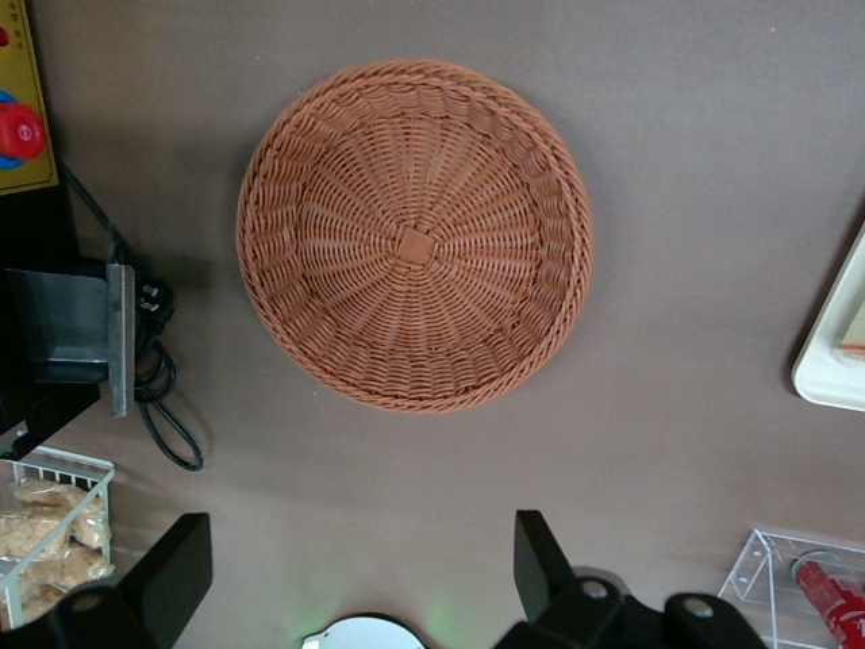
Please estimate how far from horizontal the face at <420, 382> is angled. 56°.
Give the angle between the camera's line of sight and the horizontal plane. 66°.
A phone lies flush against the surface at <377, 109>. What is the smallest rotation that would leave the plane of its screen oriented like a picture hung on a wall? 31°.
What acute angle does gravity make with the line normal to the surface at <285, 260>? 58°.
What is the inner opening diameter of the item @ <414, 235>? 273 millimeters.
